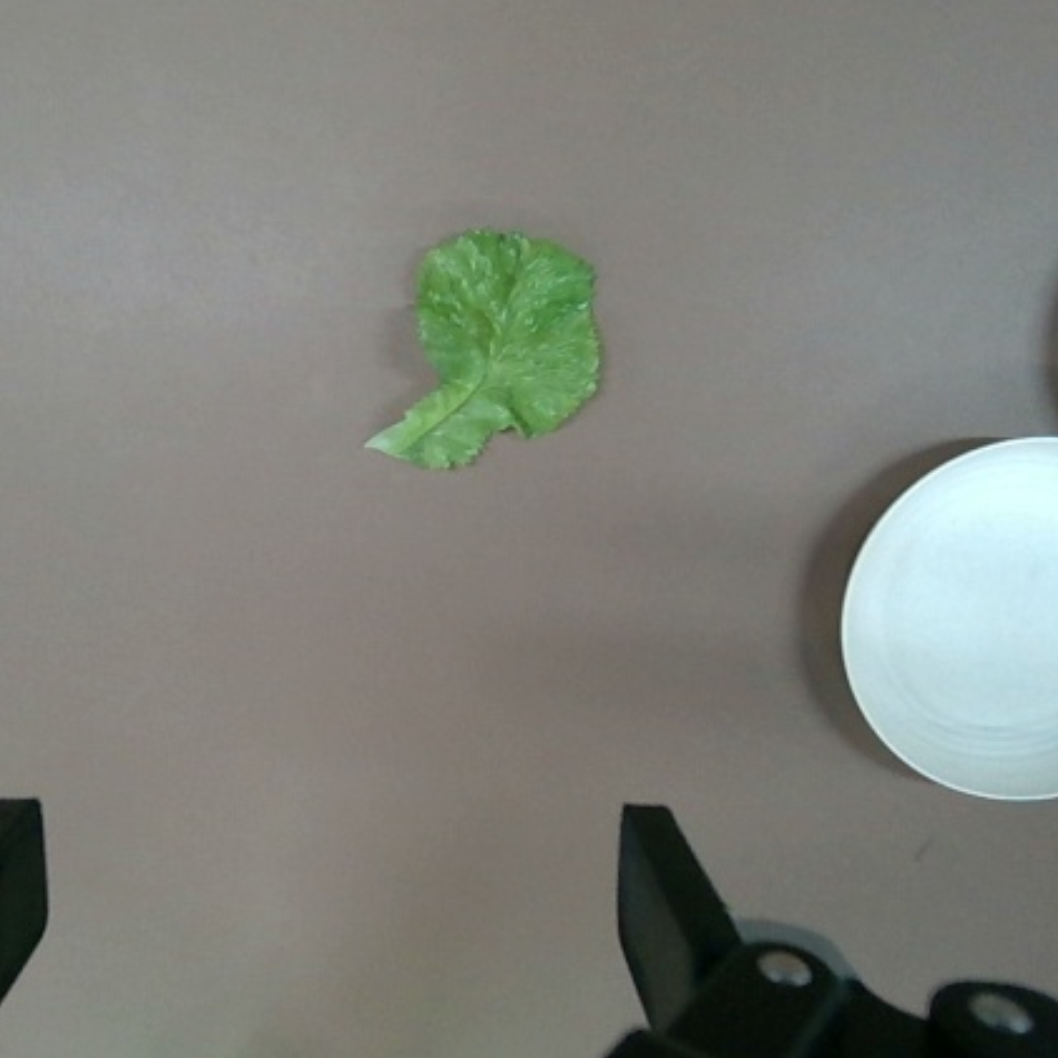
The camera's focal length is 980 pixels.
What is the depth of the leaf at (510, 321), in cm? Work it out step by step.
Physical span ≈ 13.9 cm
Opposite edges: (468, 462), (534, 242)
Apparent span = √((534 − 468)² + (462 − 242)²) = 230 px
Depth = focal length × physical span / apparent span = 980 × 13.9 / 230 = 59.2 cm
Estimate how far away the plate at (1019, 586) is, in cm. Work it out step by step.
Physical span ≈ 22.5 cm
Opposite edges: (1015, 441), (1015, 797)
Apparent span = 797 − 441 = 356 px
Depth = focal length × physical span / apparent span = 980 × 22.5 / 356 = 61.9 cm
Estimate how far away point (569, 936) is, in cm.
65.9
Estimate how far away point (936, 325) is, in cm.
59.2
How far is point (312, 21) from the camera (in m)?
0.588
